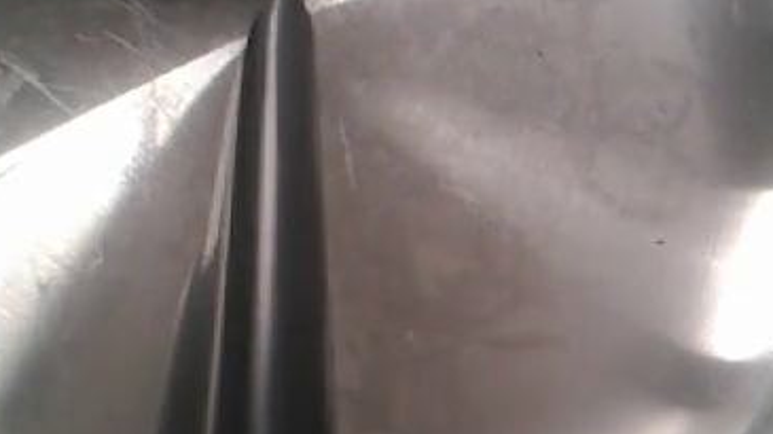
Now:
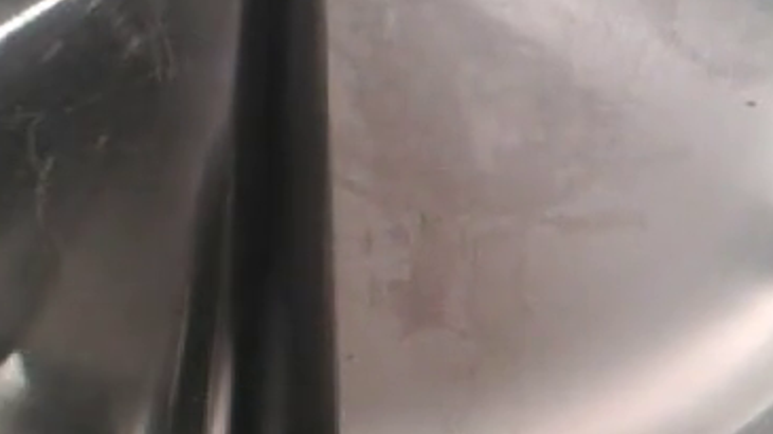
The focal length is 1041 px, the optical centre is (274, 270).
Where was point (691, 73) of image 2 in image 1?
[608, 215]
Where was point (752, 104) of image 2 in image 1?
[661, 243]
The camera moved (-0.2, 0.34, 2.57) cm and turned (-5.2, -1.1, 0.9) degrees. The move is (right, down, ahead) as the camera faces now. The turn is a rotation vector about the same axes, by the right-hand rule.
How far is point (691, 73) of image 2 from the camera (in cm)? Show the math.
Same point in image 1: (608, 215)
Lens distortion: small
Without the rotation = (608, 215) rotated by (5.2, 1.1, -0.9) degrees = (632, 113)
Parallax in x = 632 − 691 = -59 px
Pixels from centre = 632 − 274 = 358 px
Depth = (focal length × move right − pixels from centre × move ahead) / parallax = (1041 × (-0.2) − 358 × 2.57) / (-59) = (-208.2 − 920.06) / (-59) = -1128.26 / (-59) = 19.1 cm
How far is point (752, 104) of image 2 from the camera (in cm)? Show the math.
Same point in image 1: (661, 243)
Lens distortion: small
Without the rotation = (661, 243) rotated by (5.2, 1.1, -0.9) degrees = (685, 141)
Parallax in x = 685 − 752 = -67 px
Pixels from centre = 685 − 274 = 411 px
Depth = (focal length × move right − pixels from centre × move ahead) / parallax = (1041 × (-0.2) − 411 × 2.57) / (-67) = (-208.2 − 1056.27) / (-67) = -1264.47 / (-67) = 18.9 cm
